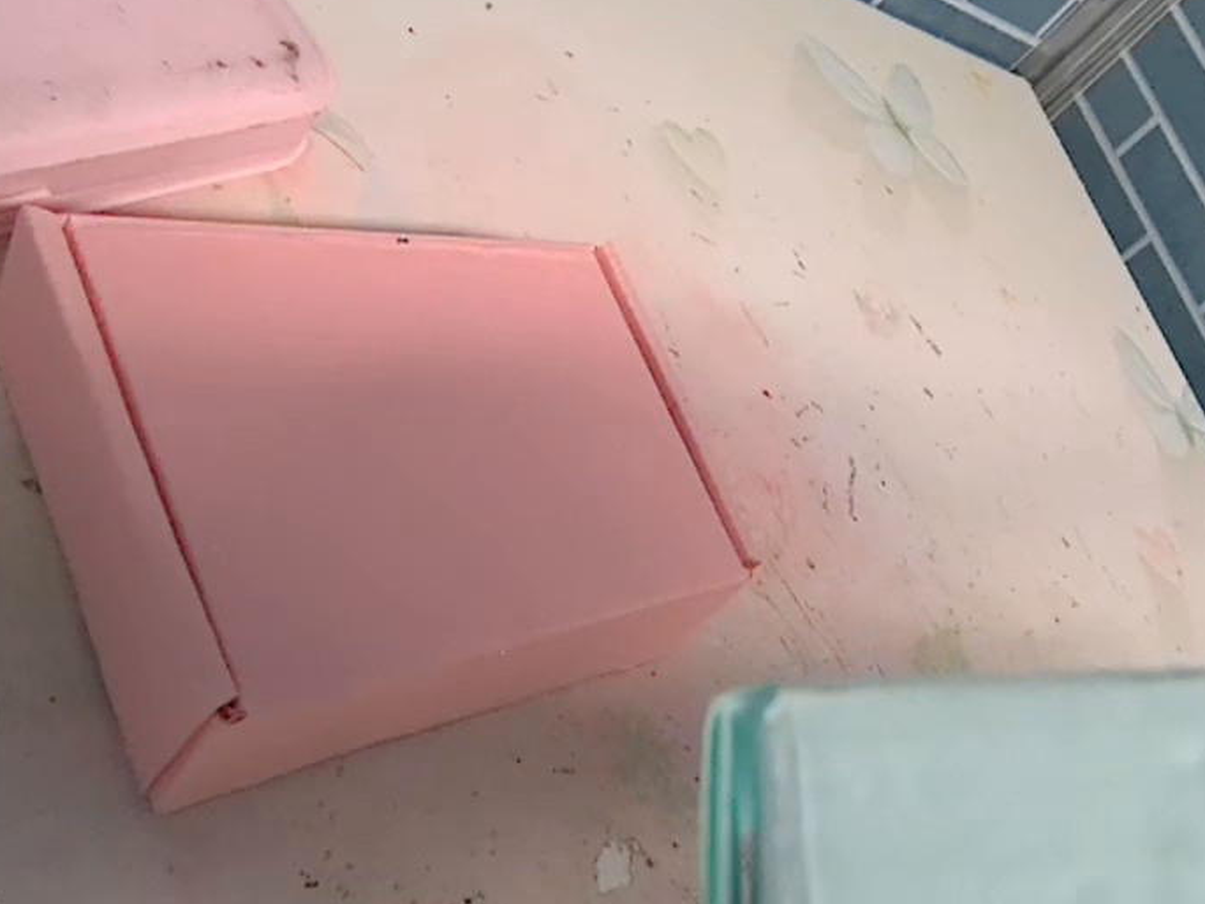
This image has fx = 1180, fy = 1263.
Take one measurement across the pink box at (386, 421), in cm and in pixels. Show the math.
Real size ≈ 15.4 cm
Opposite edges: (52, 526), (649, 340)
Apparent size = √((649 − 52)² + (526 − 340)²) = 625 px
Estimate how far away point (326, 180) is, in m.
0.35
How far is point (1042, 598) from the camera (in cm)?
50.1
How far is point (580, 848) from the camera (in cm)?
29.5
